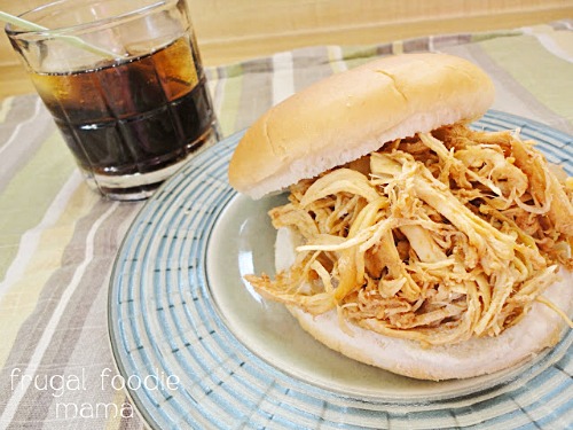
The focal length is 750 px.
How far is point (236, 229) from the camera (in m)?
0.334
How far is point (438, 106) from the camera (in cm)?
27.7
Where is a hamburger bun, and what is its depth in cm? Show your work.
Location: (356, 118)
Endpoints: (228, 171), (480, 70)
Size in the image = sqrt((480 - 228)^2 + (171 - 70)^2) = 271 px
True size ≈ 10.2 cm
Depth = focal length * true size / size in the image = 750 * 10.2 / 271 = 28.2 cm
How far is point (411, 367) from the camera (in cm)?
26.4
